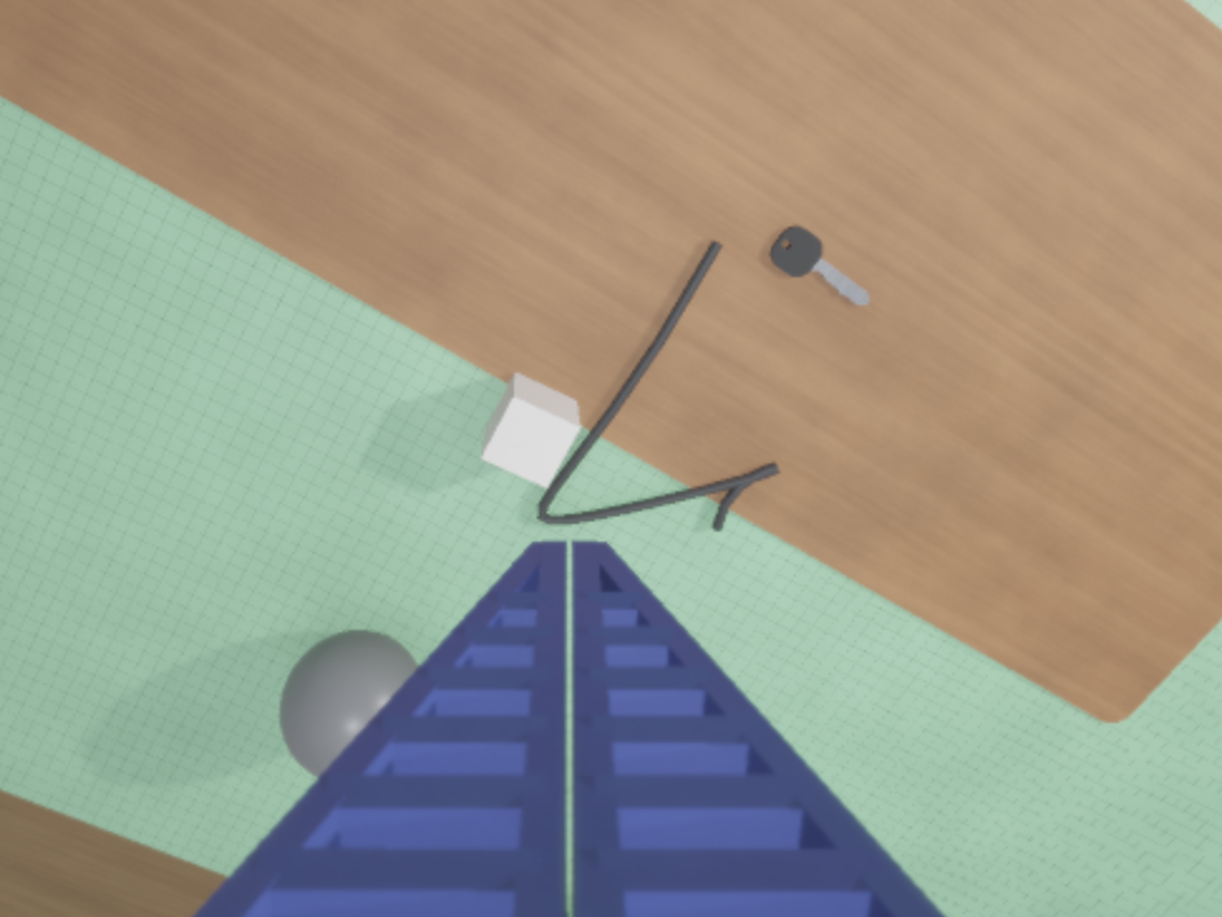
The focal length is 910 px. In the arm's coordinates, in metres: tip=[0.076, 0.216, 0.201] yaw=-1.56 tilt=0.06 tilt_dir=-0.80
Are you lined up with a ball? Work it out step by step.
Ball: at (338, 694)
Where the gripper would land: (542, 224)
Offset right in the picture ~ -0.090 m
Offset up in the picture ~ -0.193 m
Picture right, in the arm's axes = (cos(yaw), sin(yaw)) = (cos(-1.56), sin(-1.56)) = (0.011, -1.000)
Picture up, in the arm's axes = (-sin(yaw), cos(yaw)) = (1.000, 0.011)
Move = offset right * picture right + offset up * picture up = -0.090 * (0.011, -1.000) + (-0.193) * (1.000, 0.011) = (-0.194, 0.088) m
New position = tip + move = (0.076, 0.216) + (-0.194, 0.088) = (-0.118, 0.304) m
Length of the move = sqrt((-0.194)**2 + 0.088**2) = 0.213 m
Lined up (within 0.02 m)? 0.213 >= 0.02, so no
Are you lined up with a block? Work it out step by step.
Block: at (530, 429)
Where the gripper would land: (542, 224)
Offset right in the picture ~ -0.007 m
Offset up in the picture ~ -0.081 m
Picture right, in the arm's axes = (cos(yaw), sin(yaw)) = (cos(-1.56), sin(-1.56)) = (0.011, -1.000)
Picture up, in the arm's axes = (-sin(yaw), cos(yaw)) = (1.000, 0.011)
Move = offset right * picture right + offset up * picture up = -0.007 * (0.011, -1.000) + (-0.081) * (1.000, 0.011) = (-0.081, 0.006) m
New position = tip + move = (0.076, 0.216) + (-0.081, 0.006) = (-0.005, 0.222) m
Length of the move = sqrt((-0.081)**2 + 0.006**2) = 0.081 m
Lined up (within 0.02 m)? 0.081 >= 0.02, so no
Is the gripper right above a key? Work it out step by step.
Key: at (810, 258)
Where the gripper would land: (542, 224)
Offset right in the picture ~ 0.115 m
Offset up in the picture ~ -0.014 m
Picture right, in the arm's axes = (cos(yaw), sin(yaw)) = (cos(-1.56), sin(-1.56)) = (0.011, -1.000)
Picture up, in the arm's axes = (-sin(yaw), cos(yaw)) = (1.000, 0.011)
Move = offset right * picture right + offset up * picture up = 0.115 * (0.011, -1.000) + (-0.014) * (1.000, 0.011) = (-0.013, -0.115) m
New position = tip + move = (0.076, 0.216) + (-0.013, -0.115) = (0.063, 0.101) m
Length of the move = sqrt((-0.013)**2 + (-0.115)**2) = 0.116 m
Lined up (within 0.02 m)? 0.116 >= 0.02, so no
